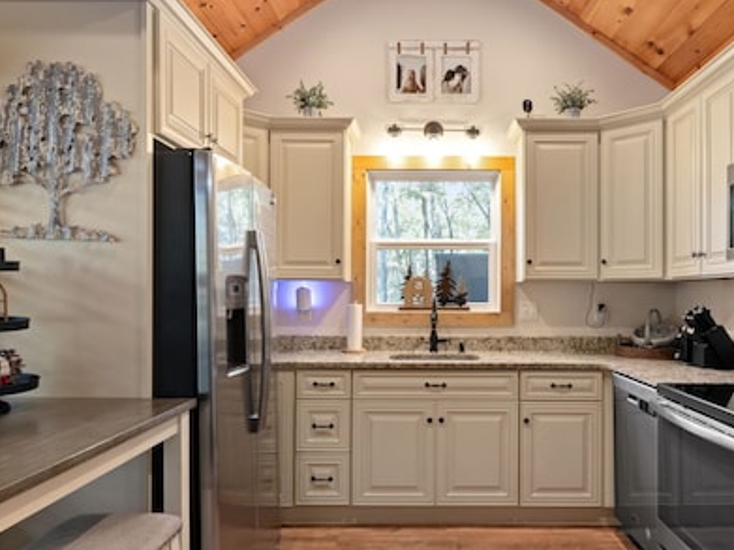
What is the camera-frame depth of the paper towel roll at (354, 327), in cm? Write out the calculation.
Edges: (354, 302), (354, 353)
Physical size parallel to the image plane ≈ 30.4 cm
Apparent size = 353 − 302 = 51 px
Focal length ≈ 620 px
Depth = focal length × physical size / apparent size = 620 × 30.4 / 51 = 369.6 cm
